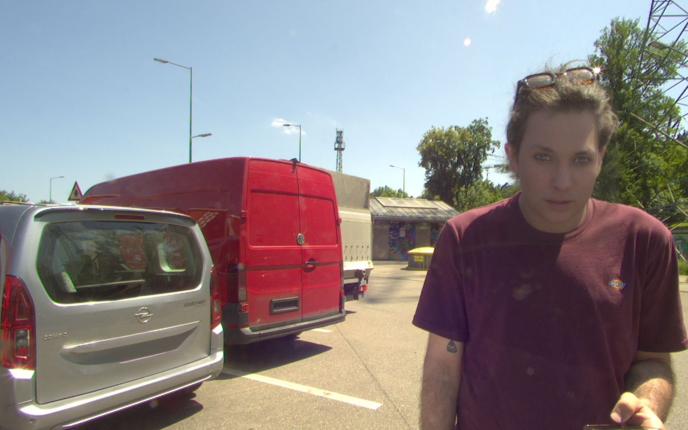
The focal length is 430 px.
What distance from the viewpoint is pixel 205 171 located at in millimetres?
5512

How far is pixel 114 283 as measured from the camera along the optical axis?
3.13 m

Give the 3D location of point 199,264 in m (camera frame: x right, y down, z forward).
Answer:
(-1.36, 0.44, 3.87)

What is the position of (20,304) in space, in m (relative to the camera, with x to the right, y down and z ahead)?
(-2.11, 0.55, 2.79)

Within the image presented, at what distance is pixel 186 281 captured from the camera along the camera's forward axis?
375cm

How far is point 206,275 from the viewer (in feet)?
12.9

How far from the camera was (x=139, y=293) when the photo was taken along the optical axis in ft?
10.9

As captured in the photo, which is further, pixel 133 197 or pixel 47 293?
pixel 133 197

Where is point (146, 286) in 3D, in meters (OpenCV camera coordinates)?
(-1.62, 0.55, 3.42)

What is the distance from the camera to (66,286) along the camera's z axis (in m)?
3.09

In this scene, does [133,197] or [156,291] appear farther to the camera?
[133,197]

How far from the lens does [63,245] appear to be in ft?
10.5

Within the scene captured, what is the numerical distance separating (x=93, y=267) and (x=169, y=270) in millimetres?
1310

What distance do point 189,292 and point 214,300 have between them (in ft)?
0.76

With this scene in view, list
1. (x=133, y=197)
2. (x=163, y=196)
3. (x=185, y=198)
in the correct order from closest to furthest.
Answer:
(x=185, y=198), (x=163, y=196), (x=133, y=197)

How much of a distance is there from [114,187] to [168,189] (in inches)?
67.8

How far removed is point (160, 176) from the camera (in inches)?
245

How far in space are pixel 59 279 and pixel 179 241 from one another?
99 centimetres

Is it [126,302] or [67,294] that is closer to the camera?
[67,294]

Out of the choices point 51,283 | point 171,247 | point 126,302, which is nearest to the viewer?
point 51,283

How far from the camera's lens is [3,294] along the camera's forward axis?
276 cm

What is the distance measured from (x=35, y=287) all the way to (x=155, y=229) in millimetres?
962

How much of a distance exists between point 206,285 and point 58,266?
1.16 metres
